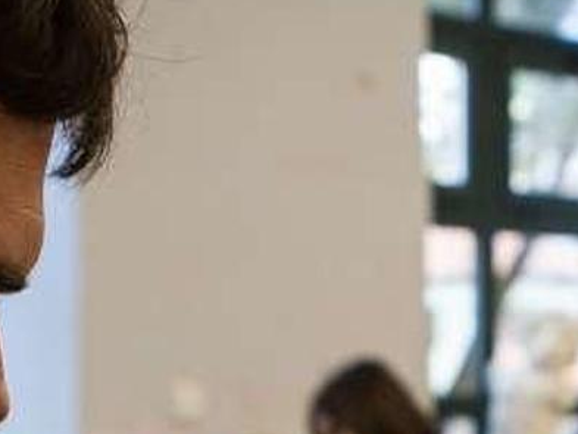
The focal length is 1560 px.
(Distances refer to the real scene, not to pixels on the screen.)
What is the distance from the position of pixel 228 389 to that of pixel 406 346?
1.74 feet

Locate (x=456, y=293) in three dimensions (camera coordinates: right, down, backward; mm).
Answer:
(462, 211, -4276)

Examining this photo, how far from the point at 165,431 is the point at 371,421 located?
0.68 m

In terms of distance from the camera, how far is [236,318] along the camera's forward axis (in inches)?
133

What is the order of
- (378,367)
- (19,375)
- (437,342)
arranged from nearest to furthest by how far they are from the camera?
(378,367) < (19,375) < (437,342)

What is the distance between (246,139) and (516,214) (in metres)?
1.29

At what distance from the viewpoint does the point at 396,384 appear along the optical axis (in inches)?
107

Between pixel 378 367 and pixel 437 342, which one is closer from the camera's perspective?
pixel 378 367

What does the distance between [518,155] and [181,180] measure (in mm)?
1480

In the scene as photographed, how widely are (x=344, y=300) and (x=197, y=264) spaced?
0.41m

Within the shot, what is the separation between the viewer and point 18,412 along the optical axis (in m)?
3.24

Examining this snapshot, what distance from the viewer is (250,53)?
344 centimetres

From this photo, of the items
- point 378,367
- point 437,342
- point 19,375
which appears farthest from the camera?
point 437,342

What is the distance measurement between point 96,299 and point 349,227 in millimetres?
698

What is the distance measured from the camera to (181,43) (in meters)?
3.26

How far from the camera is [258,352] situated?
11.2 ft

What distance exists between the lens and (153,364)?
3241mm

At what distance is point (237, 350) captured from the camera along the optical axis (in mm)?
3374

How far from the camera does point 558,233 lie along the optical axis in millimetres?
4605

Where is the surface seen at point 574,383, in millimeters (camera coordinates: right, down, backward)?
(705, 411, -3818)

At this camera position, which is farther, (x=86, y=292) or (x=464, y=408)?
(x=464, y=408)

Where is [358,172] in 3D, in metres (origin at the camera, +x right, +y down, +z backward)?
(0.16, -0.10, -3.62)
